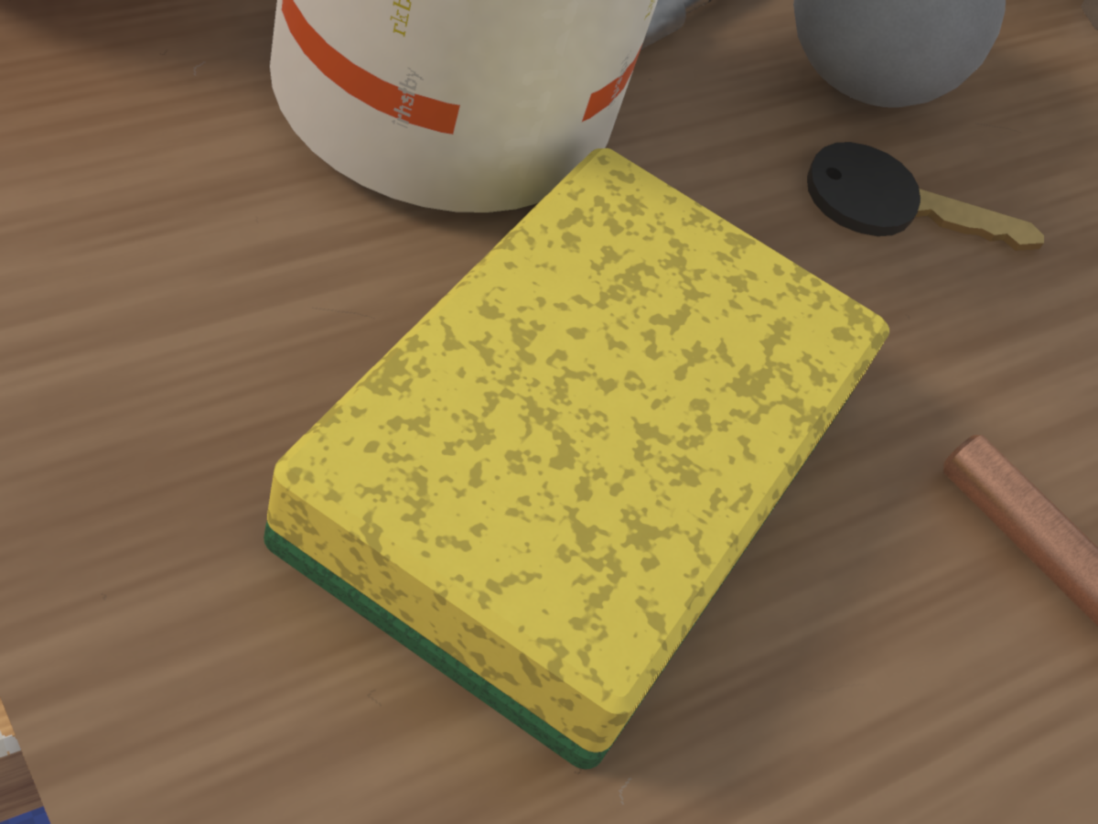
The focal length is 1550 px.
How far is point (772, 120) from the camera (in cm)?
37.5
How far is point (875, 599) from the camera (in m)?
0.297
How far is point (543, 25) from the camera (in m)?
0.287
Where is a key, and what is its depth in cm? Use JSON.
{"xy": [896, 199], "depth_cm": 36.3}
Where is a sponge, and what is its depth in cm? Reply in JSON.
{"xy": [573, 449], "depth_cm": 27.1}
